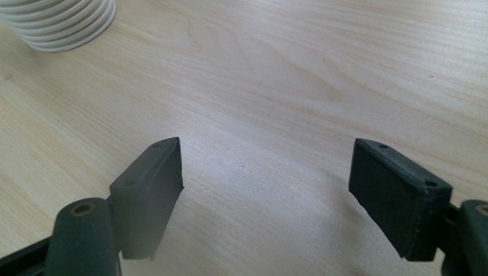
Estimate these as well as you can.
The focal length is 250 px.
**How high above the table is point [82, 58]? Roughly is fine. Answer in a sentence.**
Its height is 0 cm.

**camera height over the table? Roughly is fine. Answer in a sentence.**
It's 12 cm up.

